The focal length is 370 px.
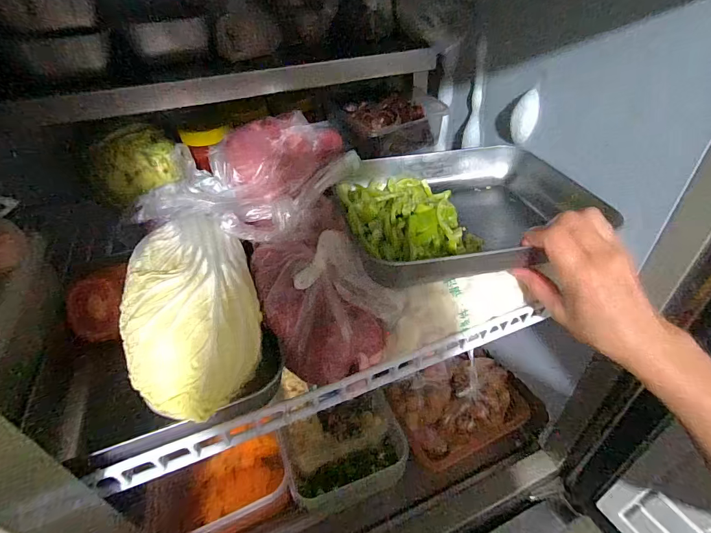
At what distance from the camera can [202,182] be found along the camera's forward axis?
0.414m

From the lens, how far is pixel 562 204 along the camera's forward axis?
387mm

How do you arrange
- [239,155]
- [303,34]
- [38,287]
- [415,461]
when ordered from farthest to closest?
[415,461], [303,34], [239,155], [38,287]

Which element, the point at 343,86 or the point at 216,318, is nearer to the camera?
the point at 216,318

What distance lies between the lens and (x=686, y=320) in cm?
33.4

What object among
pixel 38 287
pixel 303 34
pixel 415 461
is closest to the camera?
pixel 38 287

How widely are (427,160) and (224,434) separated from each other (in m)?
0.348

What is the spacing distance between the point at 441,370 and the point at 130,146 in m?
0.543

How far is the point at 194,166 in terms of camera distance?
487 millimetres

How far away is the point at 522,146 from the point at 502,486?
0.499 meters

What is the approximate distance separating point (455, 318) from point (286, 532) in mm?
383

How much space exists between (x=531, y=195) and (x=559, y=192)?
0.033 meters

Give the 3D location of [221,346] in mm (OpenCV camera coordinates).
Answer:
(-98, 58, 281)

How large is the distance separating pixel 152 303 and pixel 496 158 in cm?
40.6

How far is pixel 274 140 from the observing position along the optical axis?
410 mm

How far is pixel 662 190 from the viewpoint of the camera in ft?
1.046

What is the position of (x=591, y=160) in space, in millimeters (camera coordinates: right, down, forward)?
(242, -110, 375)

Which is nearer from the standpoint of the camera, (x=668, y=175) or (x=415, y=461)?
(x=668, y=175)

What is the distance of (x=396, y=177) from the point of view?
0.445m

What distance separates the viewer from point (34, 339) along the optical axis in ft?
0.994

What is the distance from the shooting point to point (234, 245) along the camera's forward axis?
0.363 metres

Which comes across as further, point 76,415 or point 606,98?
point 606,98

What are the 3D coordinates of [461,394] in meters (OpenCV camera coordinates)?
(0.162, 0.193, 0.583)
